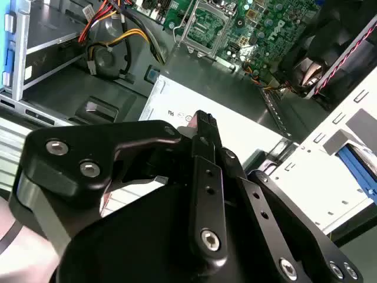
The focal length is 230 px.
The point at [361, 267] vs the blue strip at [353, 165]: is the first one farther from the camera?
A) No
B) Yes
B
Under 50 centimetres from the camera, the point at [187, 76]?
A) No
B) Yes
B
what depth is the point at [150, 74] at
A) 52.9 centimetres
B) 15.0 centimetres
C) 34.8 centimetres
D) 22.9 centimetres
C
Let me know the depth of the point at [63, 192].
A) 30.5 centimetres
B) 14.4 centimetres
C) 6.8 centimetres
C
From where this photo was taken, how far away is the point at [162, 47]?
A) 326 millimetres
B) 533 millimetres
A
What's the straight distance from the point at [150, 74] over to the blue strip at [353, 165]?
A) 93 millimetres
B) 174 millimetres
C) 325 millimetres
C
